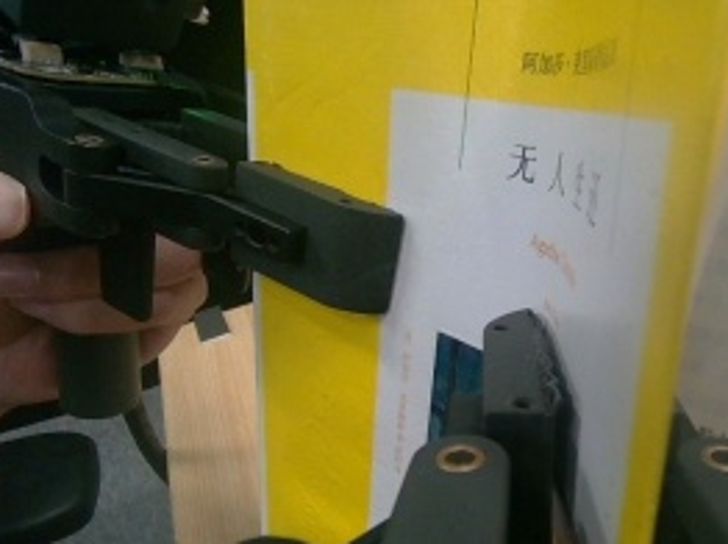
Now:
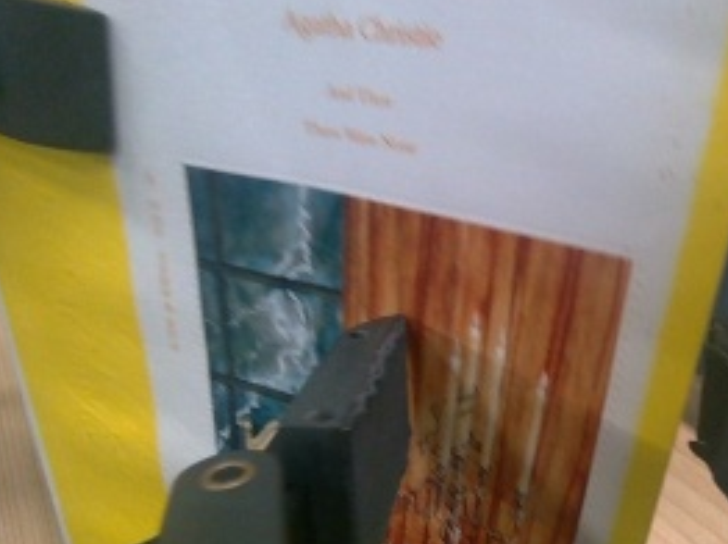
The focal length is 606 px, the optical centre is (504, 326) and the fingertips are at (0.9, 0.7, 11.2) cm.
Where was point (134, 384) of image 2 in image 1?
[356, 492]
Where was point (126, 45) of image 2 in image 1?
[415, 239]
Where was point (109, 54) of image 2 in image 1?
[401, 244]
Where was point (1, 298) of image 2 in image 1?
[263, 406]
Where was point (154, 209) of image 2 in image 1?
[405, 359]
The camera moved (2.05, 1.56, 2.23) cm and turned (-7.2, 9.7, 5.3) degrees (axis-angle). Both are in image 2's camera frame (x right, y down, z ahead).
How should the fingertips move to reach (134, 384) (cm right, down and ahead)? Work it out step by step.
Match in image 1: (356, 492)
Lens distortion: small
Corrected for the turn = (356, 492) rotated by (7.2, -9.7, -5.3) degrees = (261, 437)
Shift in x = 261 − 134 = 127 px
Pixels from centre = 261 − 504 = -243 px
Depth = (focal length × move right − pixels from centre × move ahead) ÷ shift = (606 × 2.05 − (-243) × 2.23) ÷ 127 = (1242.3 − (-541.89)) ÷ 127 = 1784.19 ÷ 127 = 14.0 cm
Right of the camera = (x − centre x) × depth ÷ focal length = (134 − 504) × 14.0 ÷ 606 = -8.5 cm
Down from the camera = (y − centre y) × depth ÷ focal length = (384 − 326) × 14.0 ÷ 606 = 1.3 cm
Offset = (right, down, depth) − fingertips = (-8.5, 1.3, 14.0) − (0.9, 0.7, 11.2) = (-9.4, 0.6, 2.8) cm
Would closing now pinch that exact spot? no
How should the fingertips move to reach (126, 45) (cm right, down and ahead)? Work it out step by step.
Match in image 1: (415, 239)
Lens distortion: small
Corrected for the turn = (415, 239) rotated by (7.2, -9.7, -5.3) degrees = (291, 168)
Shift in x = 291 − 126 = 165 px
Pixels from centre = 291 − 504 = -213 px
Depth = (focal length × move right − pixels from centre × move ahead) ÷ shift = (606 × 2.05 − (-213) × 2.23) ÷ 165 = (1242.3 − (-474.99)) ÷ 165 = 1717.29 ÷ 165 = 10.4 cm
Right of the camera = (x − centre x) × depth ÷ focal length = (126 − 504) × 10.4 ÷ 606 = -6.5 cm
Down from the camera = (y − centre y) × depth ÷ focal length = (45 − 326) × 10.4 ÷ 606 = -4.8 cm
Offset = (right, down, depth) − fingertips = (-6.5, -4.8, 10.4) − (0.9, 0.7, 11.2) = (-7.4, -5.5, -0.8) cm
Would closing now pinch that exact spot? no
